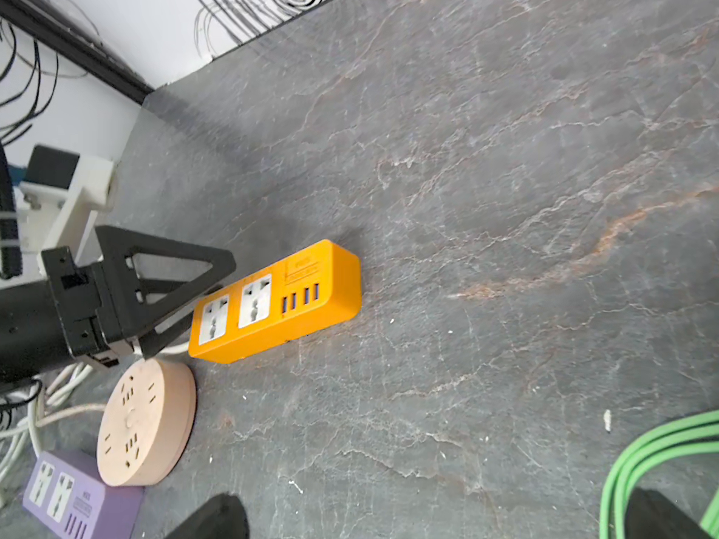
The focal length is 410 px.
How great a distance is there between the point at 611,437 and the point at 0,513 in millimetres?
711

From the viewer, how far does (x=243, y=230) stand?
1.439 ft

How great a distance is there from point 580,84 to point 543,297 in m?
0.133

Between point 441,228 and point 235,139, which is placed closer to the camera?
point 441,228

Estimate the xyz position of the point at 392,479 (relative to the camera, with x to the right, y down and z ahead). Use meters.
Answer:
(0.021, 0.116, 0.238)

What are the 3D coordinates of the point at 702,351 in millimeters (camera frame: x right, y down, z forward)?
(152, 34, 156)

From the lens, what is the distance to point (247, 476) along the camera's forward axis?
1.046 ft

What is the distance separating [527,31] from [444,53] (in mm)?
72

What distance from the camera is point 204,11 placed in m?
0.642

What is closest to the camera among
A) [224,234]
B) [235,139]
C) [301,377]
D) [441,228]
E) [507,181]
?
[507,181]

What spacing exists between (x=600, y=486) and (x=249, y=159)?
43.8 cm

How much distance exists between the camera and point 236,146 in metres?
0.511

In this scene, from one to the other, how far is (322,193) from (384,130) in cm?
7.5

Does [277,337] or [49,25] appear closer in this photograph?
[277,337]

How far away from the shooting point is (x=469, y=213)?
26.3cm

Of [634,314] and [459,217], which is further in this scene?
[459,217]

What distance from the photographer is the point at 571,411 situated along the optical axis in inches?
7.26

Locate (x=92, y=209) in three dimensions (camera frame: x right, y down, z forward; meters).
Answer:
(-0.189, -0.041, 0.338)

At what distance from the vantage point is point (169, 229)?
21.70 inches

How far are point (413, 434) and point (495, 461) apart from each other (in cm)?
5.3

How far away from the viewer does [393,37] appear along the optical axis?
38.4 cm

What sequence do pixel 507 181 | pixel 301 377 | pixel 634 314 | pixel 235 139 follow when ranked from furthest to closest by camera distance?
pixel 235 139
pixel 301 377
pixel 507 181
pixel 634 314

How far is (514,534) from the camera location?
18.5 centimetres
